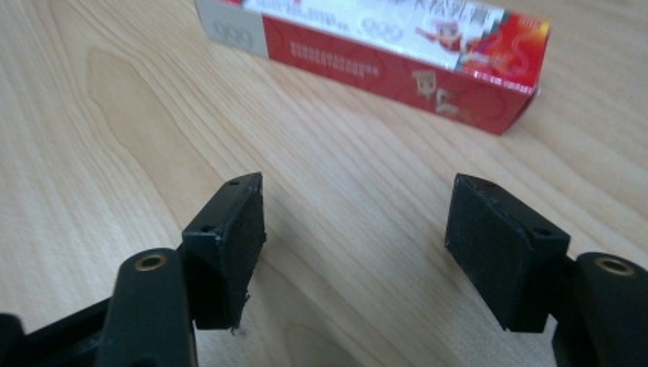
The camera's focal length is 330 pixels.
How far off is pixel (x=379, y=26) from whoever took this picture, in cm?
approx. 12.7 cm
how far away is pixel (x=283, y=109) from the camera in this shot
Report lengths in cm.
approx. 13.9 cm
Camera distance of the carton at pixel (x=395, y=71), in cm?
approx. 12.7 cm
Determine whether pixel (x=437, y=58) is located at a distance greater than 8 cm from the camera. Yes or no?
yes
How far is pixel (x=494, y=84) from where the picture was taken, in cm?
approx. 11.4 cm
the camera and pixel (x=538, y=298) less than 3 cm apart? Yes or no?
no
